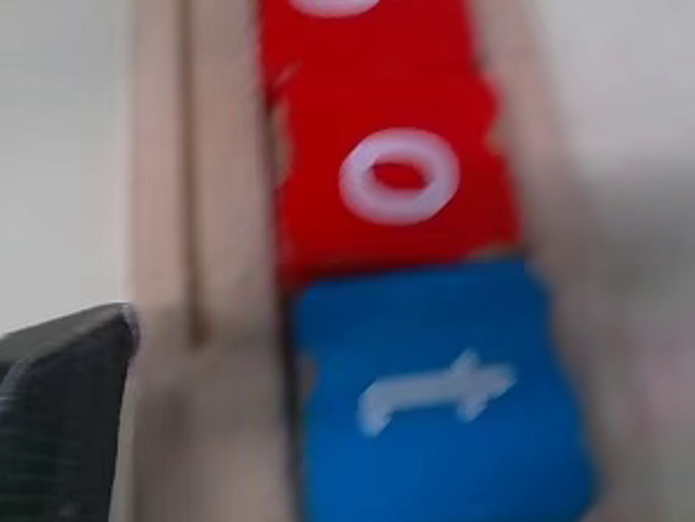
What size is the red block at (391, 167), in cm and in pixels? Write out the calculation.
True size ≈ 2.8 cm
Edges: (279, 184), (498, 151)
Size in the image = √((498 − 279)² + (184 − 151)²) = 221 px
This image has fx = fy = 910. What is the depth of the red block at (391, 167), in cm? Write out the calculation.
Distance from the camera = focal length × true size ÷ size in the image = 910 × 2.8 ÷ 221 = 11.5 cm
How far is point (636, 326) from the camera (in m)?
0.118
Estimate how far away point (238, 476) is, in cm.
10.5
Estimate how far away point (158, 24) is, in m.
0.141
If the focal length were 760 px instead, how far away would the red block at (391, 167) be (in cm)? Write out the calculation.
Distance from the camera = focal length × true size ÷ size in the image = 760 × 2.8 ÷ 221 = 9.6 cm
